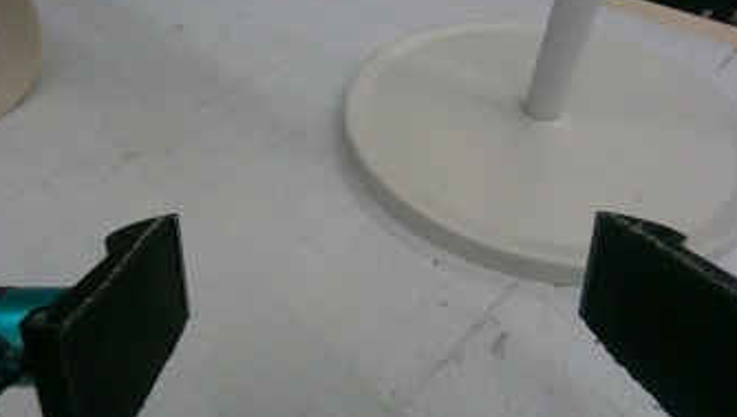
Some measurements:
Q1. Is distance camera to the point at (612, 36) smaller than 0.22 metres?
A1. No

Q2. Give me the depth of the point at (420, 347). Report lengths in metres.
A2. Roughly 0.171 metres

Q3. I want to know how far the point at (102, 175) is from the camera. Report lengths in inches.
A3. Roughly 9.0 inches

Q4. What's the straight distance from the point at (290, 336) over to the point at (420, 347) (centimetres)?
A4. Roughly 4.7 centimetres

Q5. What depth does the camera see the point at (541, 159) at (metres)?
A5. Roughly 0.228 metres

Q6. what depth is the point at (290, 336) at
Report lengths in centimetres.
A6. Roughly 17.3 centimetres

